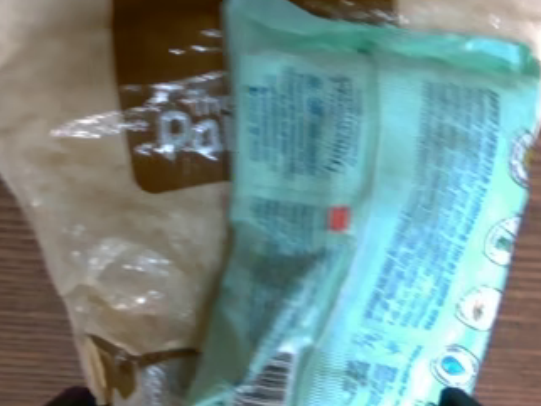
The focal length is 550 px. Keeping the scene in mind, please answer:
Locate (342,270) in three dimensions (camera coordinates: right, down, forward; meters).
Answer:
(0.017, 0.016, 0.126)

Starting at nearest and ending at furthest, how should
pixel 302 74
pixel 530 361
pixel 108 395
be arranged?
pixel 302 74, pixel 108 395, pixel 530 361

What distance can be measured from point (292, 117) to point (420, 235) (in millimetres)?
39

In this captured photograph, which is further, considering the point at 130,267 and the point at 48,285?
the point at 48,285

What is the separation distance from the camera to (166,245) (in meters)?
0.15

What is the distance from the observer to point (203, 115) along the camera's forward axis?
14.1 centimetres

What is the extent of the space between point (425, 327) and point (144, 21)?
0.10 meters

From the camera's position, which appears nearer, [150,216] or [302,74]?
[302,74]

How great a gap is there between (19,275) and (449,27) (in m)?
0.15

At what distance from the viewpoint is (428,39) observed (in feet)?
0.42

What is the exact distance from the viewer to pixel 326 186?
4.71 inches

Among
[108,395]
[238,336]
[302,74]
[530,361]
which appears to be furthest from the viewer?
[530,361]

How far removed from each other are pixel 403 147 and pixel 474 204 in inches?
0.85

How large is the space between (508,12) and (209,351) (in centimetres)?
11.7

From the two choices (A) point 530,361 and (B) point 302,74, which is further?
(A) point 530,361

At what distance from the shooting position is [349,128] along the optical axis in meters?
0.12

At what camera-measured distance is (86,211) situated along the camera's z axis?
5.84 inches

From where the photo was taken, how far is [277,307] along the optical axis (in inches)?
5.24

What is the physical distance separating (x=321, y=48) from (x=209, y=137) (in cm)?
4.0

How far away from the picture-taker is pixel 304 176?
0.12m

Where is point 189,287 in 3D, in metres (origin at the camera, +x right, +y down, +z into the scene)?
(-0.023, 0.024, 0.151)

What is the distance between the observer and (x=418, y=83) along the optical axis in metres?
0.12

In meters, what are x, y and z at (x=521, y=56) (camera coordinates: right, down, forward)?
(0.057, -0.033, 0.127)
